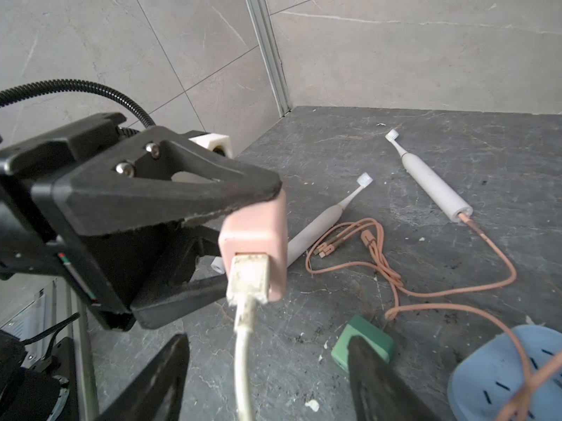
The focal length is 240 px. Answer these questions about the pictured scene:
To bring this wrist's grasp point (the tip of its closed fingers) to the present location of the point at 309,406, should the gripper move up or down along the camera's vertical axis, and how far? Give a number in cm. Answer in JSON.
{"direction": "down", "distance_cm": 12.0}

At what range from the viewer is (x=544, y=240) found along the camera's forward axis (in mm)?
258

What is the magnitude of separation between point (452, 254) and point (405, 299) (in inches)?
3.00

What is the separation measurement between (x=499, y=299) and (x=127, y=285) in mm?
312

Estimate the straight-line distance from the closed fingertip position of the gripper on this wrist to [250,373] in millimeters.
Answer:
198

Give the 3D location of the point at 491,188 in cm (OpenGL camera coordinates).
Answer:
(27.1, 2.6, -31.9)

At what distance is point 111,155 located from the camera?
0.315 feet

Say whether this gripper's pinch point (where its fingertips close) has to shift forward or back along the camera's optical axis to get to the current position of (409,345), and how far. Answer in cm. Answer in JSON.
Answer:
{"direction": "forward", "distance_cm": 13.5}

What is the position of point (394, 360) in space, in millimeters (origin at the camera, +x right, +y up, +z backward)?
(106, -131, -226)

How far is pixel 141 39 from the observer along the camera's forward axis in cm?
48.7

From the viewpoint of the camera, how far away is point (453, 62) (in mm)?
425

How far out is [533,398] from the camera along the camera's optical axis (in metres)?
0.165

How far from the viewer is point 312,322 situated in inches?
10.70

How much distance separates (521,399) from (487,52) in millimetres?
450

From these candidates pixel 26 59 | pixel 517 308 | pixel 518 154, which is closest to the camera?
pixel 517 308

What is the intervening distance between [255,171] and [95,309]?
0.102 meters

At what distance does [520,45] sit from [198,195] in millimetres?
517

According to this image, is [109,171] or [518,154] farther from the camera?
[518,154]

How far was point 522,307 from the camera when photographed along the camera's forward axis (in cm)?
22.6

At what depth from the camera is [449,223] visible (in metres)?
0.304

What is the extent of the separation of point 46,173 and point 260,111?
705mm

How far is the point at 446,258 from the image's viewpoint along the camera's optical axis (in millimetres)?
276

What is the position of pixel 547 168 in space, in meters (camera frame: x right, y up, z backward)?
(0.334, 0.049, -0.313)

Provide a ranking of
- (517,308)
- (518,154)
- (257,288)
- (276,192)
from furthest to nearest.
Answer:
(518,154)
(517,308)
(276,192)
(257,288)

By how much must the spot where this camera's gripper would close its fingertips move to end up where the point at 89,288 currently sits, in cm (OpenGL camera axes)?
(-8.7, 1.7, -1.2)

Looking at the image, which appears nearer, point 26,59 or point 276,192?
point 276,192

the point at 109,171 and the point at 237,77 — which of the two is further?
the point at 237,77
